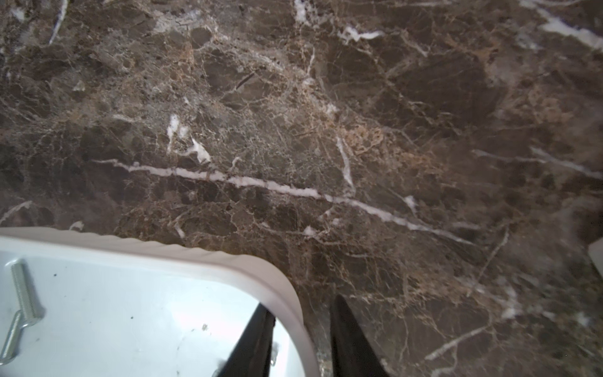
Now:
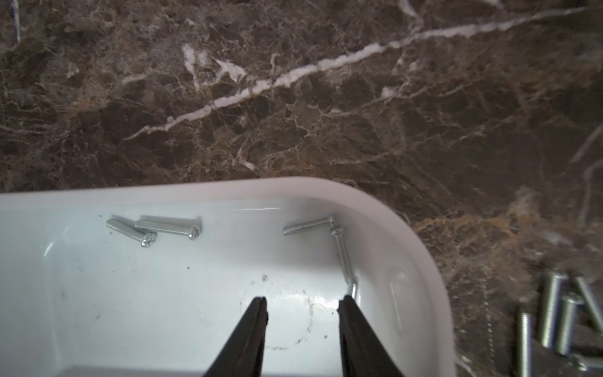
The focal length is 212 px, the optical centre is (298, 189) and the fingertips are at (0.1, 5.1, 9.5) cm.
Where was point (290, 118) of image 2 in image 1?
[229, 212]
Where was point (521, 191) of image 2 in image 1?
[382, 363]
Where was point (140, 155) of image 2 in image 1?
[99, 179]
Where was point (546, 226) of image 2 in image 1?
out of view
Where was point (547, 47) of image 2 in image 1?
[436, 259]
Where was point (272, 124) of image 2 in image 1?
[213, 210]
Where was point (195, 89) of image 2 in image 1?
[166, 151]
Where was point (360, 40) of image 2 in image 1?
[304, 181]
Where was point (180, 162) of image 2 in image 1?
[127, 201]
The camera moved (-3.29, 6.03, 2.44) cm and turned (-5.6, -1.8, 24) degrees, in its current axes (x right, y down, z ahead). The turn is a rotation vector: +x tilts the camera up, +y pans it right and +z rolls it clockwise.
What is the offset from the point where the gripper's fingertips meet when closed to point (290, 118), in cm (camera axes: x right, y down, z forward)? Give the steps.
In image 1: (229, 212)
Lens distortion: small
With the camera's turn undone = (229, 212) rotated by (5.6, 1.8, -24) degrees = (248, 216)
Parallax in y = 216 - 118 = 98 px
Pixels from centre = 216 - 189 = 27 px
Depth = (focal length × move down - pixels from centre × move ahead) / parallax = (212 × 6.03 - 27 × 2.44) / 98 = (1278.36 - 65.88) / 98 = 1212.48 / 98 = 12.4 cm
Right of the camera ≈ -0.5 cm
Down from the camera ≈ -3.8 cm
Offset = (right, down, depth) - fingertips = (-0.5, -3.8, 12.4) - (0.1, 5.1, 9.5) = (-0.6, -8.9, 2.9) cm
Between the fingers? no
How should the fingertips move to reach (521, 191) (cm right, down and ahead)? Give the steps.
In image 1: (382, 363)
Lens distortion: small, but non-square pixels can throw off triangulation
Depth by eye ≈ 12.1 cm
Right of the camera = (x - centre x) × depth / focal length = (521 - 298) × 12.1 / 212 = 12.7 cm
Down from the camera = (y - centre y) × depth / focal length = (191 - 189) × 12.1 / 212 = 0.1 cm
Offset = (right, down, depth) - fingertips = (12.7, 0.1, 12.1) - (0.1, 5.1, 9.5) = (12.6, -5.0, 2.6) cm
Between the fingers? no
